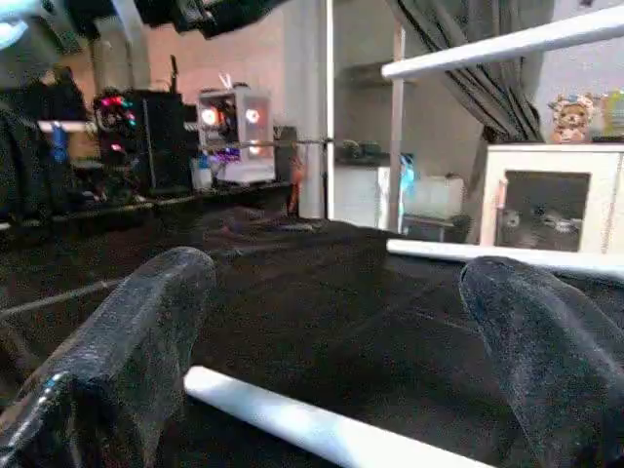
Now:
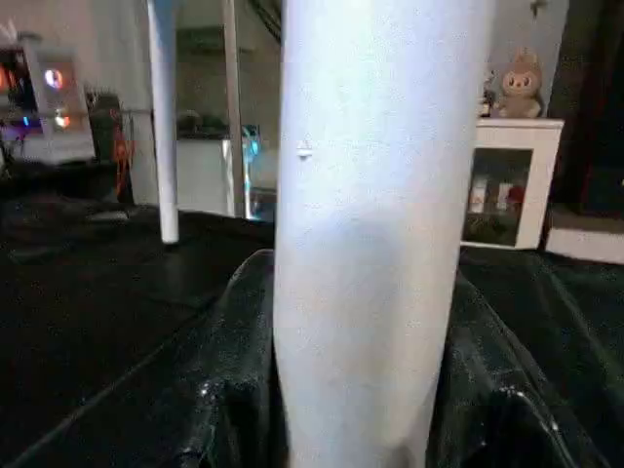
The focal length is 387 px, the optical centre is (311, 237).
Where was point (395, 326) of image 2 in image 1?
out of view
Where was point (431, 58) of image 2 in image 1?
out of view
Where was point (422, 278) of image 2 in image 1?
out of view
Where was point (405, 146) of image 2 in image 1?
out of view
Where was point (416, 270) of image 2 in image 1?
out of view
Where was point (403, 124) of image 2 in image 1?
out of view
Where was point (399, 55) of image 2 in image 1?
out of view
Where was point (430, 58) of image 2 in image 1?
out of view
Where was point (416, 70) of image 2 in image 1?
out of view
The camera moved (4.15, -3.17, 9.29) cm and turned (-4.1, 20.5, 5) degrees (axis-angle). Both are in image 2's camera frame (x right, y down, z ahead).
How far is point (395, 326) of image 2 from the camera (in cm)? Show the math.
In image 1: out of view, so can't triangulate
Estimated depth ≈ 7.0 cm
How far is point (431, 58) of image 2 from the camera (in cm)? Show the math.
In image 1: out of view, so can't triangulate
Estimated depth ≈ 6.1 cm
